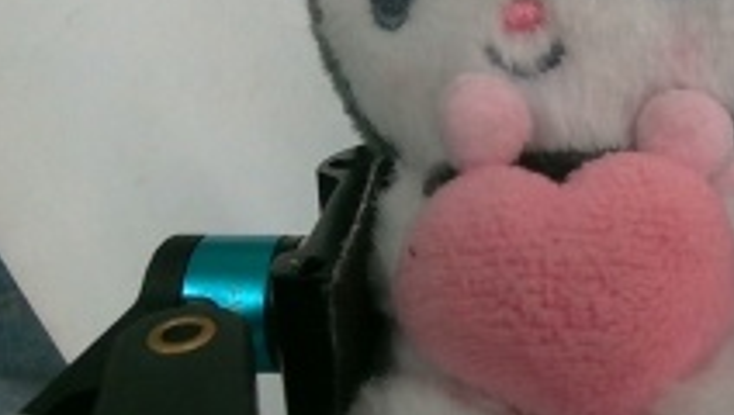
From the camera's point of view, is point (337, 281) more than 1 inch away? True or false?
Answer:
True.
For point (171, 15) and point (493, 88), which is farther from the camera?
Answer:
Point (171, 15).
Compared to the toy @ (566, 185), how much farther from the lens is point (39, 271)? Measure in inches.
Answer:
About 6.6 inches.
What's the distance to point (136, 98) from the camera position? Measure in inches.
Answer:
About 9.7 inches.
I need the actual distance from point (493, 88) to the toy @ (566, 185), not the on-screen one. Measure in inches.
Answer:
About 0.5 inches.
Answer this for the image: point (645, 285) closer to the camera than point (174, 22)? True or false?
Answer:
True.
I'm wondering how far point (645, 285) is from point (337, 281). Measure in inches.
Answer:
About 1.2 inches.
